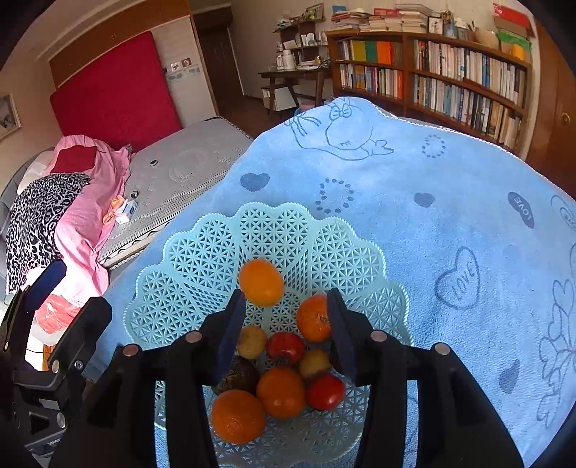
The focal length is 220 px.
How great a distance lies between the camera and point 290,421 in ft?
0.387

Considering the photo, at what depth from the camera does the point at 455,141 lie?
31.3 centimetres

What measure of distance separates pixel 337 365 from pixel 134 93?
11.109 ft

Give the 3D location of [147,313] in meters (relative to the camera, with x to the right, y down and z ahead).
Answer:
(-0.117, 0.064, 0.154)

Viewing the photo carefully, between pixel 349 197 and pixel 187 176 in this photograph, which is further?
pixel 187 176

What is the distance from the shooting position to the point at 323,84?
5.347ft

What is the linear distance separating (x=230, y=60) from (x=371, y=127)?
570.1cm

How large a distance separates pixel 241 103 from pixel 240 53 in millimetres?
1300

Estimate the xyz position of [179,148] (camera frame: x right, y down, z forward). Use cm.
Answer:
(-88.5, -73.7, 158.8)

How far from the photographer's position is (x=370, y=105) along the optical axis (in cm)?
37.5

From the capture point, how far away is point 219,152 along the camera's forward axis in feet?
4.351

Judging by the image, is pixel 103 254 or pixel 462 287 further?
pixel 103 254

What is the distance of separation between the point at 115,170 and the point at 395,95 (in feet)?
7.434

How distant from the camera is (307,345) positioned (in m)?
0.164

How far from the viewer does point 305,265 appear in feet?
0.681

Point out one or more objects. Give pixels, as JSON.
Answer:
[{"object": "leopard-print cloth", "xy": [36, 223]}]

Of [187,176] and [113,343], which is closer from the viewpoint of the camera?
[113,343]

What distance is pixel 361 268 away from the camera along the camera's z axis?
0.176 m
